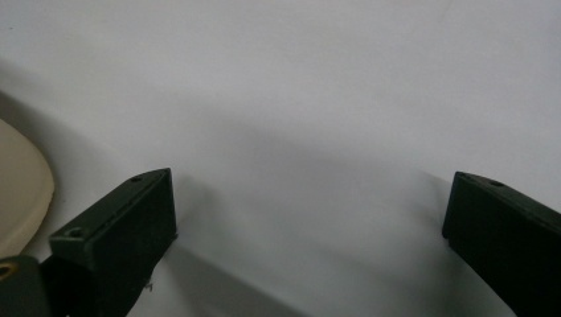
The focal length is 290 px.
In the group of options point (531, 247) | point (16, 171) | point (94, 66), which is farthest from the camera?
point (94, 66)

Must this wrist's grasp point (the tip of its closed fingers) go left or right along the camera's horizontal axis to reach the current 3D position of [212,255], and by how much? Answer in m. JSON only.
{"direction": "left", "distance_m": 0.036}

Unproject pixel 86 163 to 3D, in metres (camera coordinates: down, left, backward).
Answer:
(0.002, 0.083, -0.122)

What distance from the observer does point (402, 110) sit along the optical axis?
0.130m

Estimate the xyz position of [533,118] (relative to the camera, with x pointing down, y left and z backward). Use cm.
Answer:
(-1.8, -11.4, -12.8)

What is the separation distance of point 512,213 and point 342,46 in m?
0.102

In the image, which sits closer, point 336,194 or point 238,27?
point 336,194

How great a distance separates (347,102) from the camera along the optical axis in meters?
0.131

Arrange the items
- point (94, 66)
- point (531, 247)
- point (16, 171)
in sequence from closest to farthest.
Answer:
1. point (531, 247)
2. point (16, 171)
3. point (94, 66)

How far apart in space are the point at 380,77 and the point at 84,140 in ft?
0.446

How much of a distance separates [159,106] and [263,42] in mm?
58

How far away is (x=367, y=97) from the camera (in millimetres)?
132

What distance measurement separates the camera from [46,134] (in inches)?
4.93

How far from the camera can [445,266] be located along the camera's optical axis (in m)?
0.097

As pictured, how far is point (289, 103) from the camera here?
0.431ft

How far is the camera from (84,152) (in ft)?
0.403

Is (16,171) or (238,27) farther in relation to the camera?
(238,27)

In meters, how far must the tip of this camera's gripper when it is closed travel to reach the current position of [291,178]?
0.010

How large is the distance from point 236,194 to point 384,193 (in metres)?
0.062

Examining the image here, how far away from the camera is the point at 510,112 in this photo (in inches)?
5.07

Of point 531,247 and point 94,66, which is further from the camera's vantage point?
point 94,66

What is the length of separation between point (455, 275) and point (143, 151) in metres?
0.126

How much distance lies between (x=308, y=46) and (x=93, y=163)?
0.364 feet

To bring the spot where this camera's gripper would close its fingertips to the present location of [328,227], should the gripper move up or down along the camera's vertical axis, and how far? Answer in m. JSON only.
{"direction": "down", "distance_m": 0.022}

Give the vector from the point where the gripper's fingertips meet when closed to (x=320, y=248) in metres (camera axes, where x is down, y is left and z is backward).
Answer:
(0.029, -0.007, -0.001)

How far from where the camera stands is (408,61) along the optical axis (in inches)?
5.42

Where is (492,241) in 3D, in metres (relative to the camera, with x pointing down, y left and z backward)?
(0.021, -0.055, -0.073)
